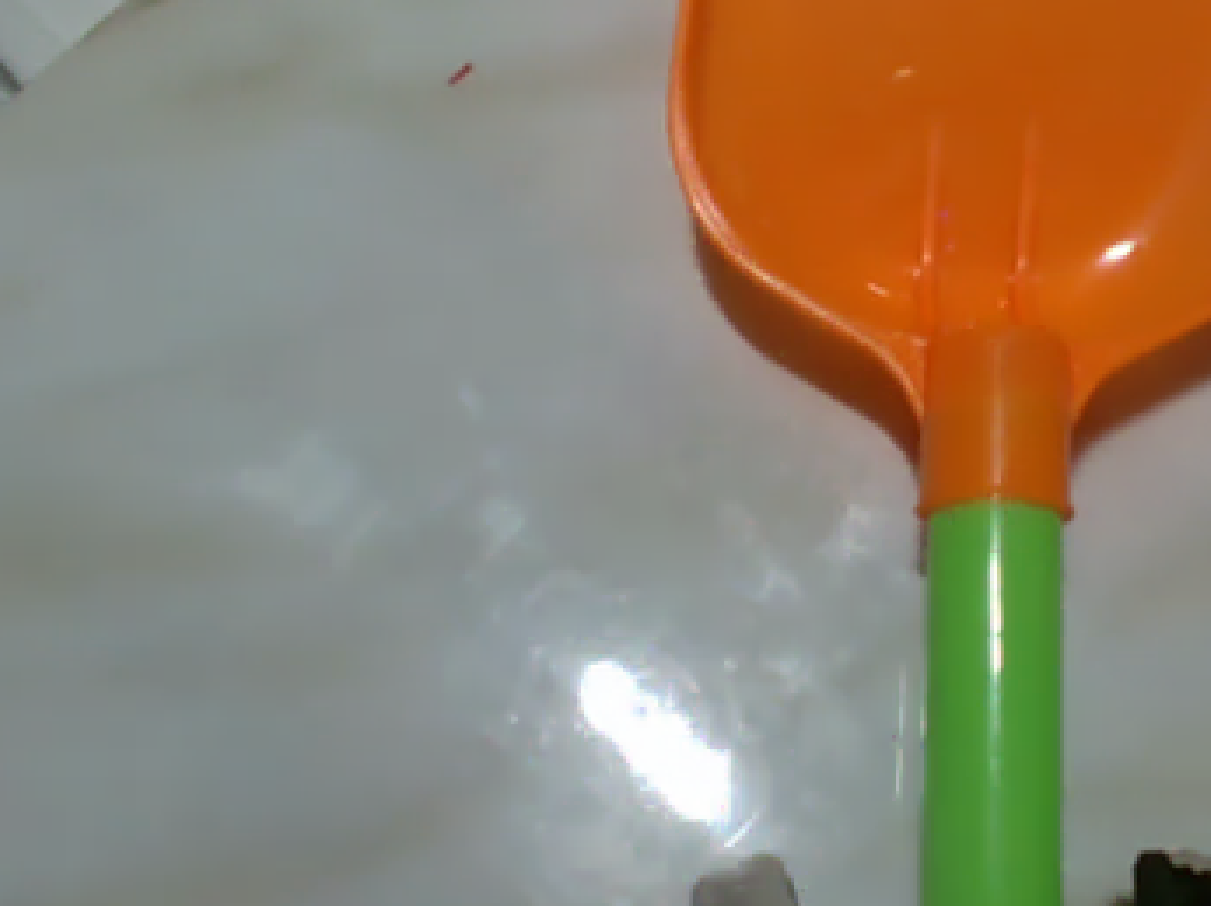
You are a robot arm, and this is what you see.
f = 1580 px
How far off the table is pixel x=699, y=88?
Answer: Measured up from the table, pixel x=699, y=88 is at 26 millimeters.
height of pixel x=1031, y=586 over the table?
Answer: Measured up from the table, pixel x=1031, y=586 is at 30 millimeters.
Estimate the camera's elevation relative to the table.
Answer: The camera is 246 millimeters above the table.
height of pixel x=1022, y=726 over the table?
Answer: Measured up from the table, pixel x=1022, y=726 is at 27 millimeters.
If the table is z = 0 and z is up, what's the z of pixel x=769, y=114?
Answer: Measured up from the table, pixel x=769, y=114 is at 19 millimeters.
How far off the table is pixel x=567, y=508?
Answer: Relative to the table, the height of pixel x=567, y=508 is 0 millimeters.
